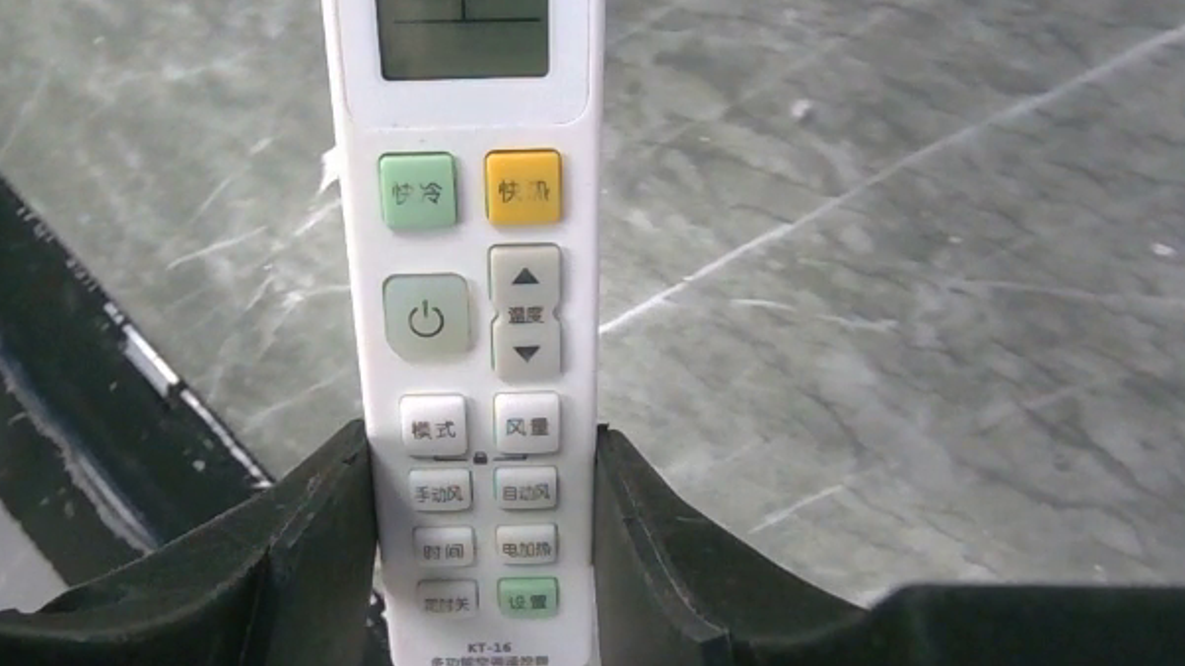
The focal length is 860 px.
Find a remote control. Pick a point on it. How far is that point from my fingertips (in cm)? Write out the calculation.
Where the fingertips would meet: at (487, 442), depth ≈ 14.9 cm
Remote control: at (468, 162), depth ≈ 11.3 cm
Forward = object depth - fingertip depth = 11.3 - 14.9 = -3.6 cm
Right of the fingertips ≈ -0.1 cm
Down from the fingertips ≈ -4.1 cm
Straight-line distance = √(forward² + right² + down²) = √((-3.6)² + (-0.1)² + (-4.1)²) = 5.5 cm
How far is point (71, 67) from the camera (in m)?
0.35
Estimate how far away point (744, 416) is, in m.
0.26
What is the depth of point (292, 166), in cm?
31.7
